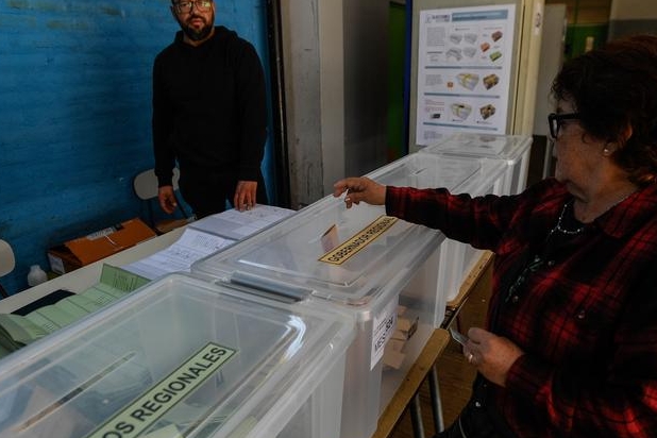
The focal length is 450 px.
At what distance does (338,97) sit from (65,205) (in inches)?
73.5

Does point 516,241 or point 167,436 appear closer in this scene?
point 167,436

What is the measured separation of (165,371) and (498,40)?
2841 mm

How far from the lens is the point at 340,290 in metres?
0.79

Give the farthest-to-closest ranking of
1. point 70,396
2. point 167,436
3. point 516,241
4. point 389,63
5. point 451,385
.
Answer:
point 389,63 > point 451,385 > point 516,241 > point 70,396 > point 167,436

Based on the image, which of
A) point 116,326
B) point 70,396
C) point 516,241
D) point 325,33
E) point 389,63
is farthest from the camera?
point 389,63

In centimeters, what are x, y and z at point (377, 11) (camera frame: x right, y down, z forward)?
(41, -171, 368)

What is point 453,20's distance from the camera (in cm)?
294

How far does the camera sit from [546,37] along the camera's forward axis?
4091mm

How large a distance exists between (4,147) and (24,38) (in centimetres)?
45

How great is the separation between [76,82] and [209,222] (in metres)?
1.14

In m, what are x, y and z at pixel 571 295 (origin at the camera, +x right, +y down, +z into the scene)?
(0.39, 0.12, 0.71)

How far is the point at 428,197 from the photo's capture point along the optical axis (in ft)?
3.57

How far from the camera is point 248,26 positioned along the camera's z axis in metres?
2.90

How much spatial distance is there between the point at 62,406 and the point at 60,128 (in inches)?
72.4

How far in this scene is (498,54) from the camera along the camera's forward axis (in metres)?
2.83

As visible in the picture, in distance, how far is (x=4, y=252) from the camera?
1.75 metres

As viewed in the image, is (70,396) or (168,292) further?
(168,292)

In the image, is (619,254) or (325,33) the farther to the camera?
(325,33)

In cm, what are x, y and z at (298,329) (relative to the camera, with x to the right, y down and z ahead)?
(-4, 16, 68)

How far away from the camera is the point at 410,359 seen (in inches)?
42.3

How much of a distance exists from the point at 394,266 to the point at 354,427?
301mm

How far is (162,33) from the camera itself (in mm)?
2382
